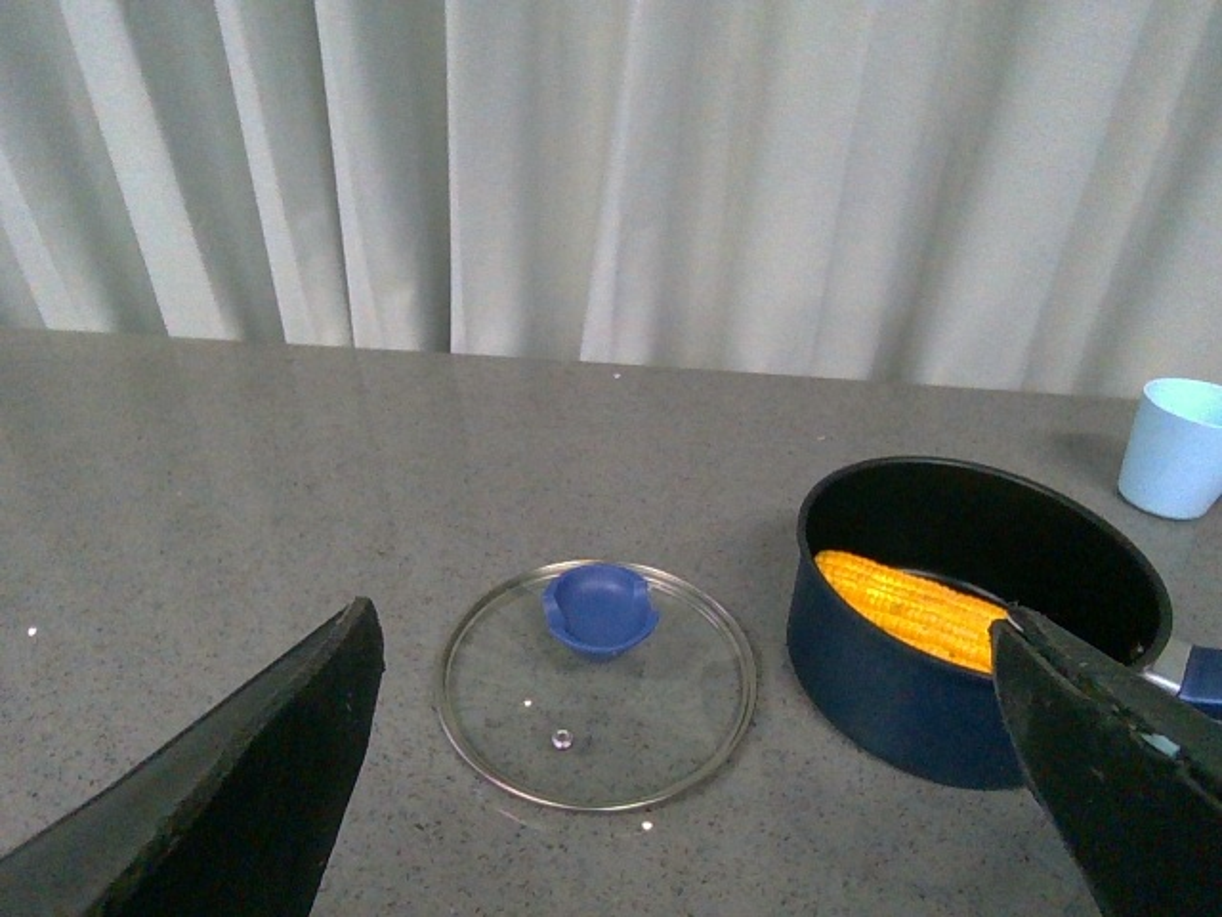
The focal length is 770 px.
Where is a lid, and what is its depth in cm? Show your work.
Position in the image: (566, 726)
Opposite edges: (438, 674), (755, 698)
Span in pixels = sqrt((755 - 438)^2 + (698 - 674)^2) = 318 px
Real span: about 16.7 cm
Distance from the camera = focal length * real span / span in pixels = 770 * 16.7 / 318 = 40.4 cm
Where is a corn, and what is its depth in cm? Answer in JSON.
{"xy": [923, 612], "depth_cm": 38.9}
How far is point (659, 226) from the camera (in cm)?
67.7
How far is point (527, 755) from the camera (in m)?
0.366
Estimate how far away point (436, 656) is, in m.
0.422
